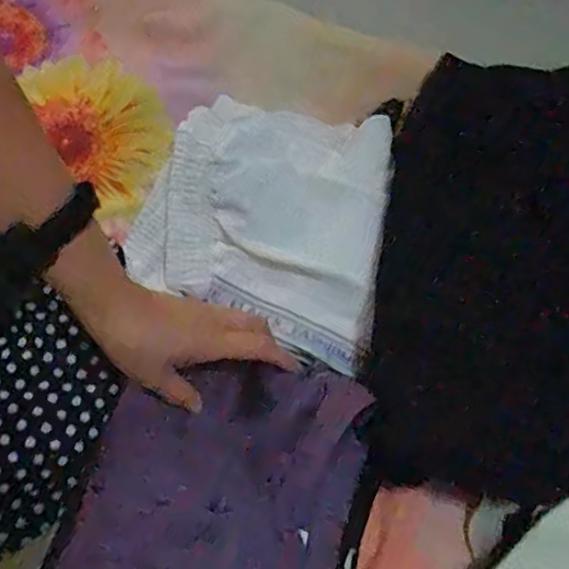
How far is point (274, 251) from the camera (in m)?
0.54
